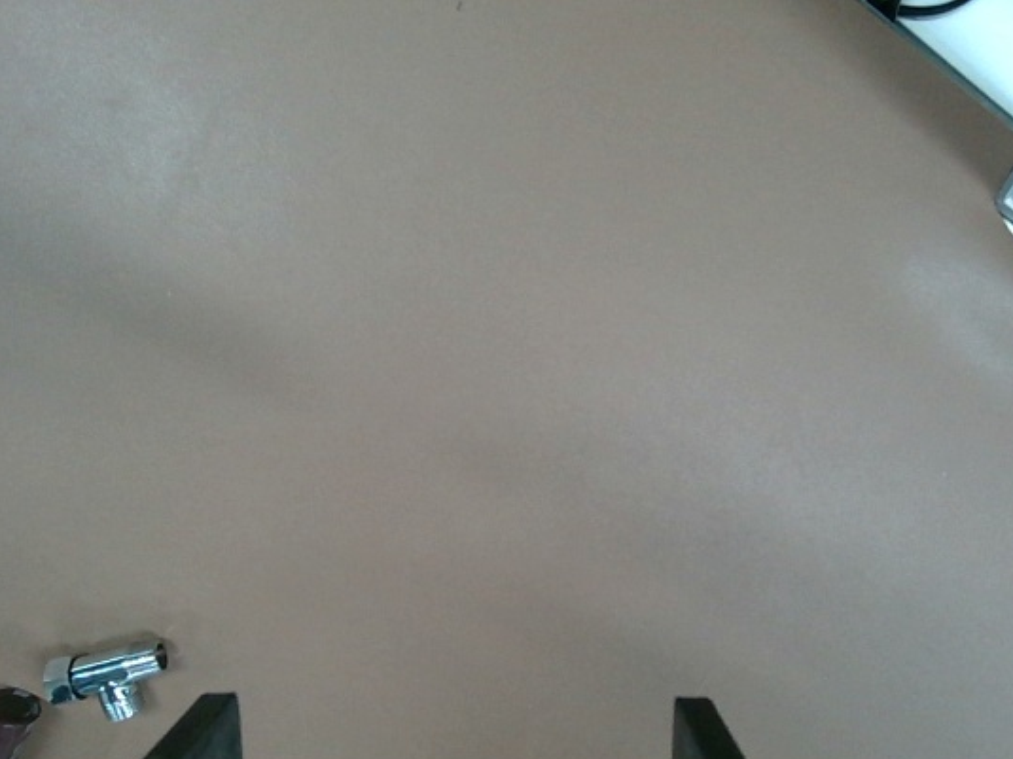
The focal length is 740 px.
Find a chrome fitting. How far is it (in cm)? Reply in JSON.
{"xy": [106, 674], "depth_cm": 38.5}
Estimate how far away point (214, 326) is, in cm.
37.2
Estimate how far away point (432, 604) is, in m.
0.416
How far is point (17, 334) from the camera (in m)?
0.362
